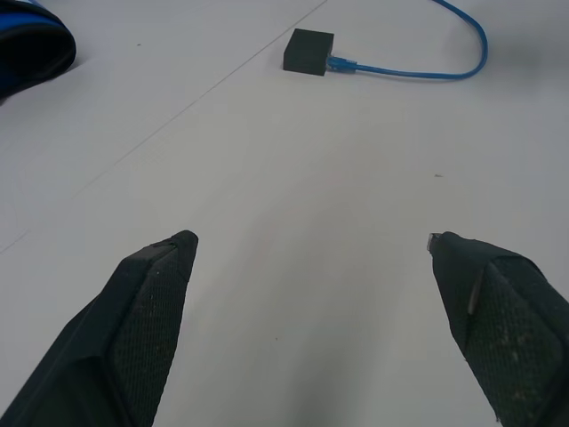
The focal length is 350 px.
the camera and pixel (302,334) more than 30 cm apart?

no

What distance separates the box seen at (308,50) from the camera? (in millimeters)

approx. 322 mm

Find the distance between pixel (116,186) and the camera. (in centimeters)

approx. 25.3 cm

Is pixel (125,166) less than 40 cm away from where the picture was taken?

yes

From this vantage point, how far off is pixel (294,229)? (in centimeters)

approx. 22.7 cm

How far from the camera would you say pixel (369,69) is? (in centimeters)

approx. 32.8 cm

